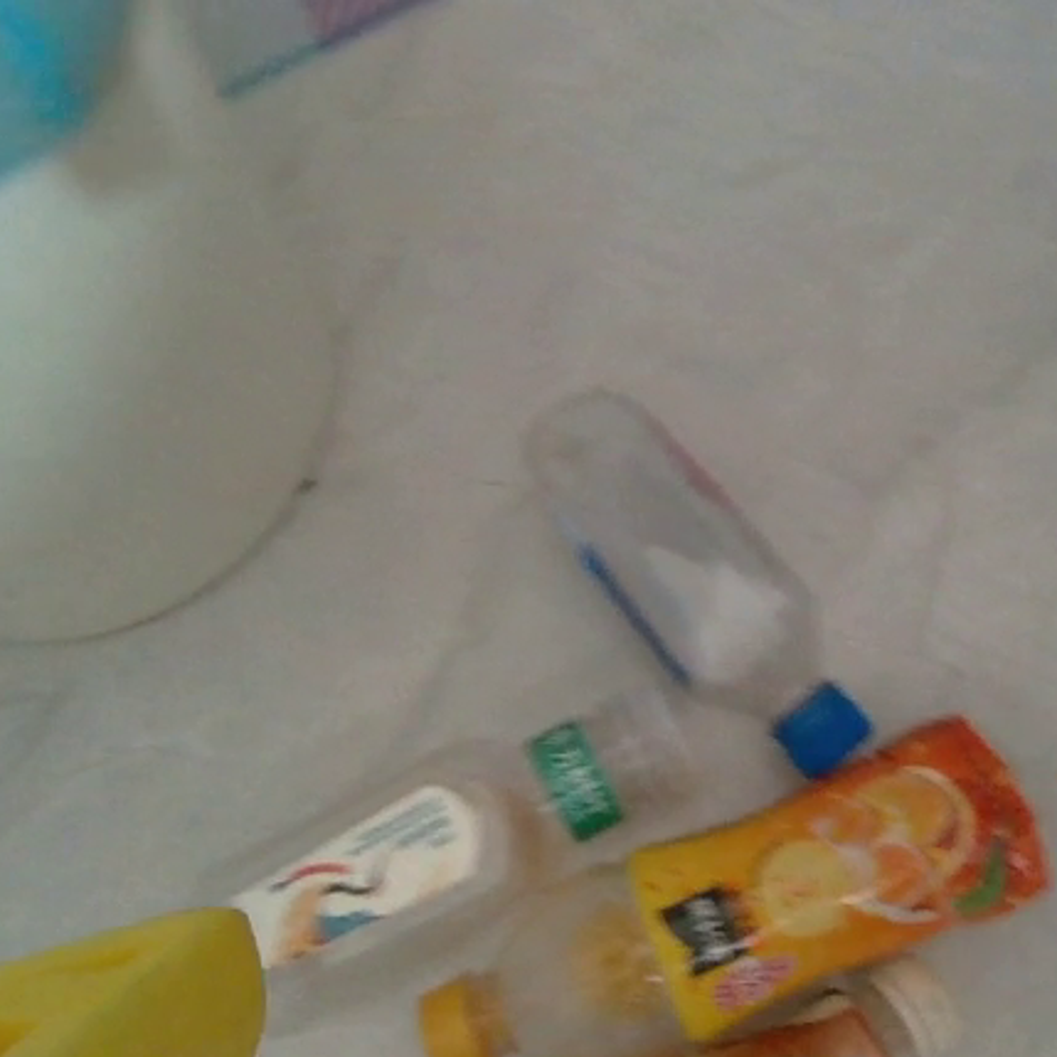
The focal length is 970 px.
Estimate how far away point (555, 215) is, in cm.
44.7
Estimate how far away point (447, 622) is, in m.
0.39
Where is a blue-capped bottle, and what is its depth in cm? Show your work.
Position in the image: (661, 535)
Endpoints: (549, 413), (849, 756)
Size in the image = √((849 − 549)² + (756 − 413)²) = 456 px
Real size ≈ 16.4 cm
Depth = focal length × real size / size in the image = 970 × 16.4 / 456 = 34.9 cm
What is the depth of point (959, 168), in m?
0.44
